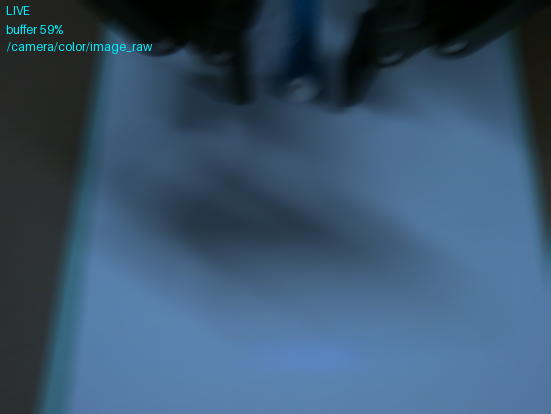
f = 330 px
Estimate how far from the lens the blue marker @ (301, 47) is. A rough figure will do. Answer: 16 cm
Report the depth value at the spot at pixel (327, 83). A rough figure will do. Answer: 17 cm
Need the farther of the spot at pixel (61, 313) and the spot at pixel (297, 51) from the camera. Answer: the spot at pixel (297, 51)
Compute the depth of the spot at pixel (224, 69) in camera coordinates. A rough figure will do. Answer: 16 cm
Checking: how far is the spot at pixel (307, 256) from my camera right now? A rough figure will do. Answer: 15 cm
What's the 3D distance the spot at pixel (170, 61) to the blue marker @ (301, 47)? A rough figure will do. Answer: 7 cm
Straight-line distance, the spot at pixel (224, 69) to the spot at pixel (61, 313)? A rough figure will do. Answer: 13 cm
